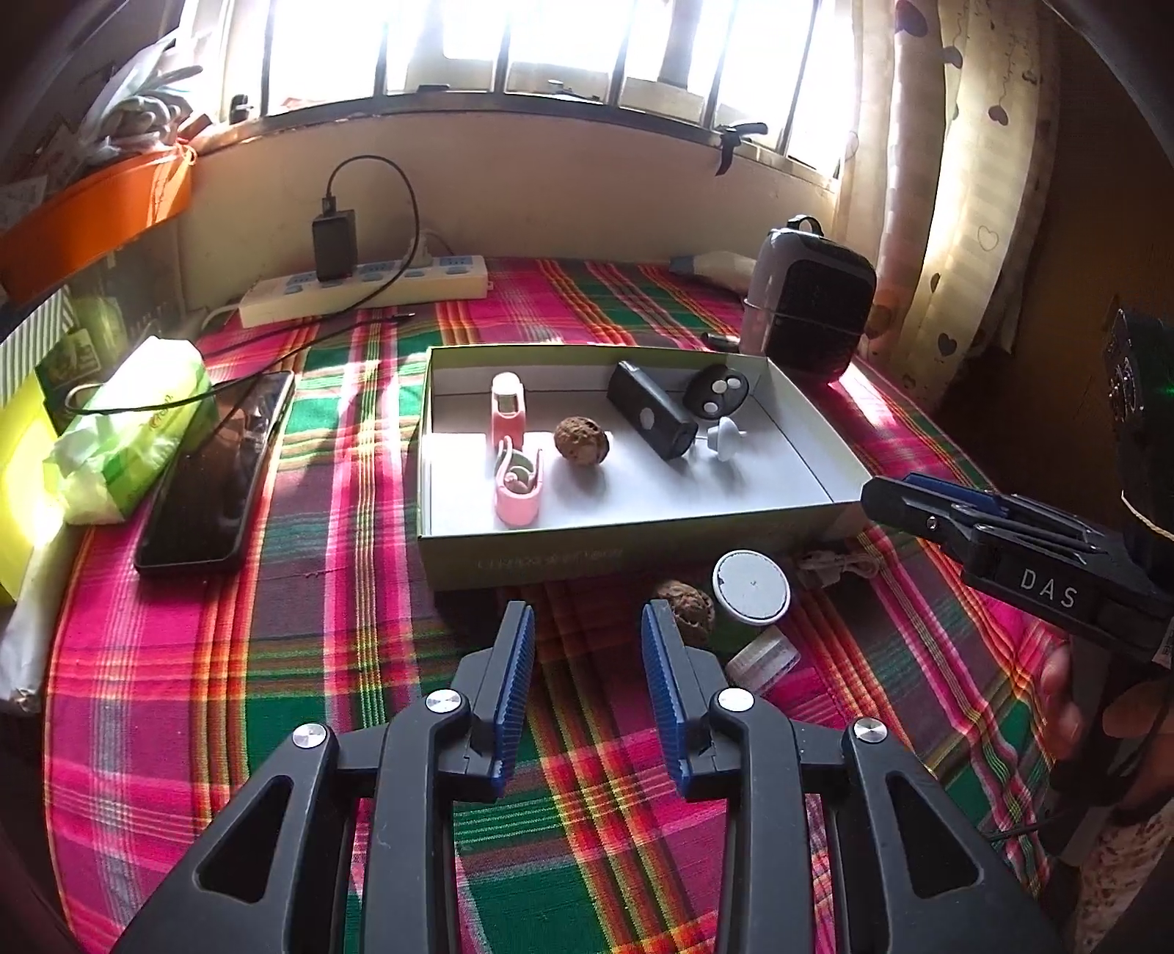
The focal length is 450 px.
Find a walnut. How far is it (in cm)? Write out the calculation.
Position in the image: (582, 439)
Opposite edges: (561, 421), (602, 462)
Span in pixels = sqrt((602 - 561)^2 + (462 - 421)^2) = 58 px
True span: about 3.0 cm
Distance = focal length * true span / span in pixels = 450 * 3.0 / 58 = 23.3 cm
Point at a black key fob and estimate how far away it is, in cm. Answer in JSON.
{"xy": [716, 390], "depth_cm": 28.3}
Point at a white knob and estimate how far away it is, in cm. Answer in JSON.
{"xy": [723, 439], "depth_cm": 25.1}
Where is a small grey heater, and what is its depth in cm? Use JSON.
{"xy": [808, 309], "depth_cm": 31.6}
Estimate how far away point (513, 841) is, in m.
0.117
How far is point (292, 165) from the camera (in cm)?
31.4
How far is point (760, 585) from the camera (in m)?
0.167
